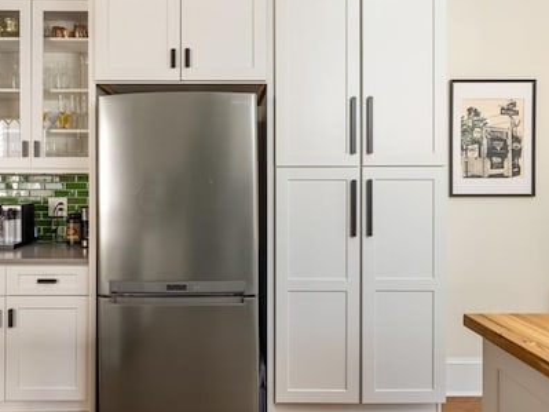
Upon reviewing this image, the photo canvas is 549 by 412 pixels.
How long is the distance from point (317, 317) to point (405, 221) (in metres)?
0.66

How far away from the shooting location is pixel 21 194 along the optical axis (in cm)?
279

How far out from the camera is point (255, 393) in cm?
221

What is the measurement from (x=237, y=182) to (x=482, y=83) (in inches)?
65.7

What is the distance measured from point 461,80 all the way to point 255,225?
62.6 inches

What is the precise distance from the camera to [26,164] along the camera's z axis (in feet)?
8.28

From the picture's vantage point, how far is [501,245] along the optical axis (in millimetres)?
2913

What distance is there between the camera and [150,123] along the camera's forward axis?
2.07m

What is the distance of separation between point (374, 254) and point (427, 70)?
0.96 metres

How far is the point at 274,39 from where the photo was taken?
7.38 ft

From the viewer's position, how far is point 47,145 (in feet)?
8.41

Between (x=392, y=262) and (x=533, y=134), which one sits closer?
(x=392, y=262)

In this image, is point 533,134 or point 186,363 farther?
point 533,134

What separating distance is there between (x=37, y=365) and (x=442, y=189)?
7.37ft

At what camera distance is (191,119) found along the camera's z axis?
6.85 ft

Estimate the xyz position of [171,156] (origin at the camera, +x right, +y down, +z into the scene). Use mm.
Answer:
(-489, -234, 2088)

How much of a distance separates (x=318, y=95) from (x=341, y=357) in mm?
1325

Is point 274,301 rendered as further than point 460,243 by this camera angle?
No

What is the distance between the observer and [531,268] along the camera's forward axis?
9.64 feet

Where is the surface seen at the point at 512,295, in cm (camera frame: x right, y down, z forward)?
(143, 53, 294)

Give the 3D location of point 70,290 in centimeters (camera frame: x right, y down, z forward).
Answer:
(-105, 43, 228)
